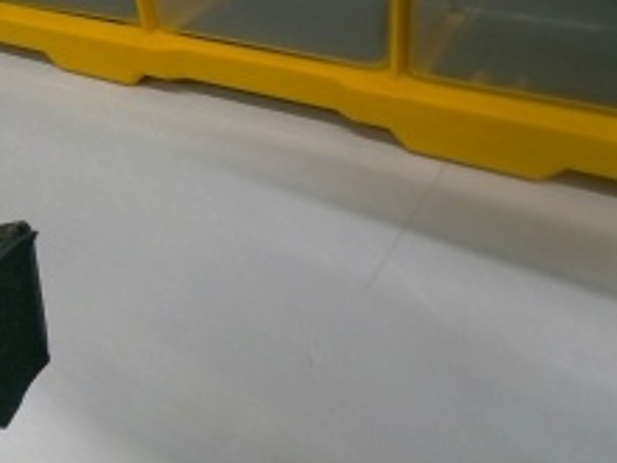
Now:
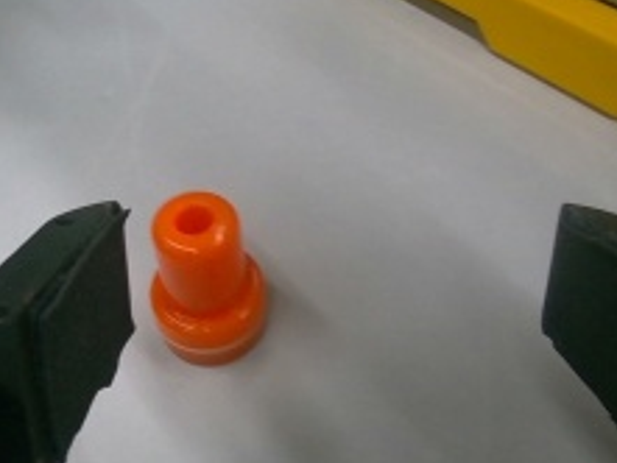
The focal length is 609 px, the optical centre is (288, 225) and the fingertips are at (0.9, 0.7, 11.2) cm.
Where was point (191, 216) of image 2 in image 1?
out of view
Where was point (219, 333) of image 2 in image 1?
out of view
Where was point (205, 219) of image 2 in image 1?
out of view
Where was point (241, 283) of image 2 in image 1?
out of view
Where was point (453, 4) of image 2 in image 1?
[30, 45]
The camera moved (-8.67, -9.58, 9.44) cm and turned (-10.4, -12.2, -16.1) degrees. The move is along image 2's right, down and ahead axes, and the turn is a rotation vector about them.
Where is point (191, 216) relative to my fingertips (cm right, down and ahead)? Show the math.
In image 1: out of view, so can't triangulate
Depth ≈ 12.2 cm
Right of the camera = (x - centre x) · depth / focal length = (191 - 288) · 12.2 / 609 = -1.9 cm
Down from the camera = (y - centre y) · depth / focal length = (216 - 225) · 12.2 / 609 = -0.2 cm
Offset = (right, down, depth) - fingertips = (-1.9, -0.2, 12.2) - (0.9, 0.7, 11.2) = (-2.8, -0.9, 1.0) cm
Would closing now pinch that exact spot? maybe
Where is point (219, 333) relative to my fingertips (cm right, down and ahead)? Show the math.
In image 1: out of view, so can't triangulate
Depth ≈ 13.1 cm
Right of the camera = (x - centre x) · depth / focal length = (219 - 288) · 13.1 / 609 = -1.5 cm
Down from the camera = (y - centre y) · depth / focal length = (333 - 225) · 13.1 / 609 = 2.3 cm
Offset = (right, down, depth) - fingertips = (-1.5, 2.3, 13.1) - (0.9, 0.7, 11.2) = (-2.4, 1.6, 1.9) cm
Would closing now pinch that exact spot? no
